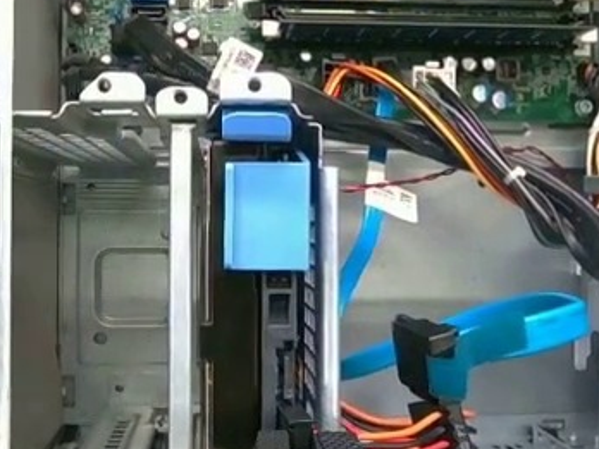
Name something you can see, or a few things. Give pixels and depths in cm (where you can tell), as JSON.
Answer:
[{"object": "drive cage", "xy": [117, 298], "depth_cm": 31.3}, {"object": "disk", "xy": [267, 298], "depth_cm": 17.1}, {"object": "blue SATA cable", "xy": [470, 338]}]

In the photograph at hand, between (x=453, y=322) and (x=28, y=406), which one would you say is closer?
(x=453, y=322)

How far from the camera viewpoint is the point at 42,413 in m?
0.261

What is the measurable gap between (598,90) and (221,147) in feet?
0.743

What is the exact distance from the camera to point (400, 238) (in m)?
0.332

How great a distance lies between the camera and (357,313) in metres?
0.330

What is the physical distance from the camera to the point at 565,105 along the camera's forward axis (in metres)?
0.324

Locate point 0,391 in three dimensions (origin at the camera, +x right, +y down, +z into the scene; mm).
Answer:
(-66, 37, 149)

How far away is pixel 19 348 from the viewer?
0.231 metres

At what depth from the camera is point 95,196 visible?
310mm

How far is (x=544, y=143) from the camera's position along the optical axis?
33.2cm

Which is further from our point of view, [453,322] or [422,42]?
[422,42]

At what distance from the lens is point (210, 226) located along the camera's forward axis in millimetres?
169

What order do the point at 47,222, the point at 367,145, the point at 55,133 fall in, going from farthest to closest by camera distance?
the point at 47,222
the point at 367,145
the point at 55,133

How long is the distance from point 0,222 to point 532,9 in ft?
0.850

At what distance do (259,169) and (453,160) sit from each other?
125 mm

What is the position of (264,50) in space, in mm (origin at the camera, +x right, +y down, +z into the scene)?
(-16, -78, 303)

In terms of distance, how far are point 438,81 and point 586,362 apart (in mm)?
129
